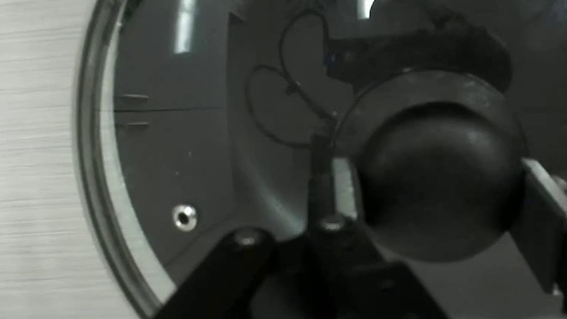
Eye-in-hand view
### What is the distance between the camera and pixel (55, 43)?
approx. 33.2 centimetres

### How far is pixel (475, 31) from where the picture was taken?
approx. 18.6 centimetres

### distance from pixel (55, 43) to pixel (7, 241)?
approx. 13.7 centimetres

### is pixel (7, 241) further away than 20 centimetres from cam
yes

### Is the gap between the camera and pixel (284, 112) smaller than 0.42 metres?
yes

